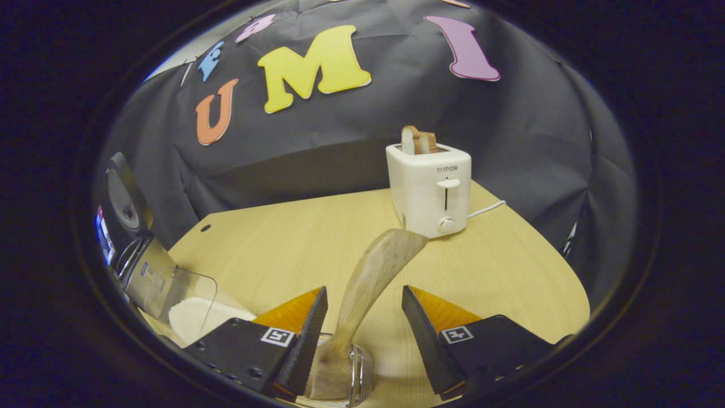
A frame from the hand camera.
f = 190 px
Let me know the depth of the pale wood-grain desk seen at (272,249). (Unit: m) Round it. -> Along the camera's viewing axis, the pale wood-grain desk seen at (272,249) is 0.37 m out.
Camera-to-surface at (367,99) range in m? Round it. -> Relative to the camera, the surface at (367,99) sits at a depth of 0.38 m.
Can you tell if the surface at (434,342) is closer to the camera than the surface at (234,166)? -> yep
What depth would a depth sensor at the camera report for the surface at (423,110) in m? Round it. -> The depth of the surface at (423,110) is 0.37 m.
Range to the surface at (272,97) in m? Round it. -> The surface at (272,97) is at a depth of 0.43 m.
